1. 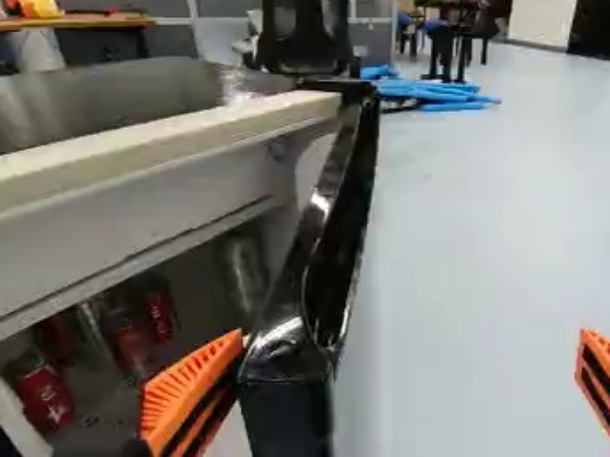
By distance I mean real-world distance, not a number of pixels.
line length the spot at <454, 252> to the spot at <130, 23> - 2.25 m
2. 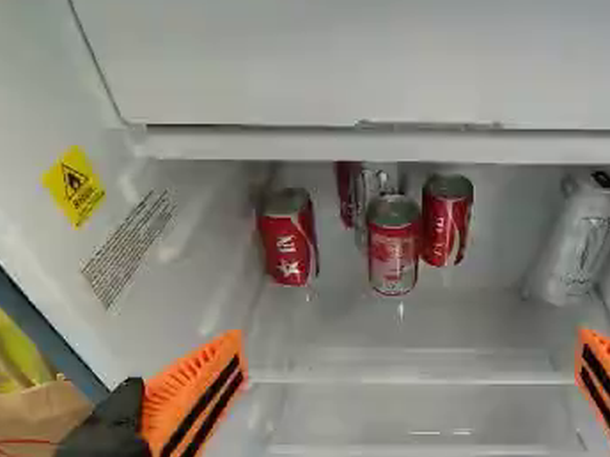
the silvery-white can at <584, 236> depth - 0.35 m
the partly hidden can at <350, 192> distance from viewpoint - 0.49 m
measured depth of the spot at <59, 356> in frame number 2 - 0.27 m
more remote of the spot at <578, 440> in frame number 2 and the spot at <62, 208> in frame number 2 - The spot at <578, 440> in frame number 2
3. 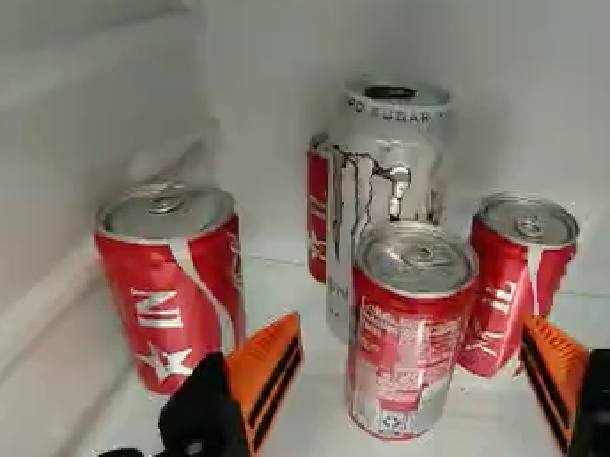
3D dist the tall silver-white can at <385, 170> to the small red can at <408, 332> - 0.08 m
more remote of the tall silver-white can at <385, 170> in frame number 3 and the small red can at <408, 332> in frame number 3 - The tall silver-white can
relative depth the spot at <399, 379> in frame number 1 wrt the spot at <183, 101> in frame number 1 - 0.57 m
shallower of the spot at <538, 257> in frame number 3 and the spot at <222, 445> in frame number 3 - The spot at <222, 445> in frame number 3
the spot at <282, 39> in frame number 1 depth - 1.99 m
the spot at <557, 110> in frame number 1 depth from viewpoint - 3.37 m
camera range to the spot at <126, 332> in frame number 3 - 0.23 m
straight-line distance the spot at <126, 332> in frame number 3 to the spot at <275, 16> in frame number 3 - 0.21 m
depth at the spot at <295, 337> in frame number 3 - 0.18 m
